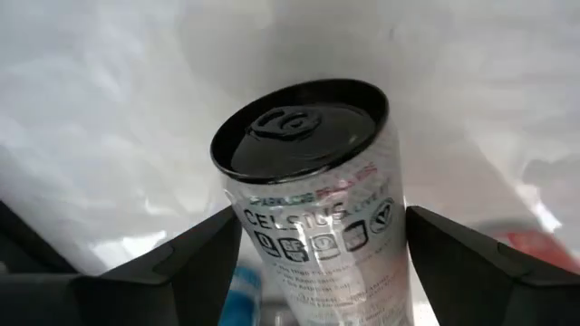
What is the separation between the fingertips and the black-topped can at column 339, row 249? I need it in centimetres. 3.2
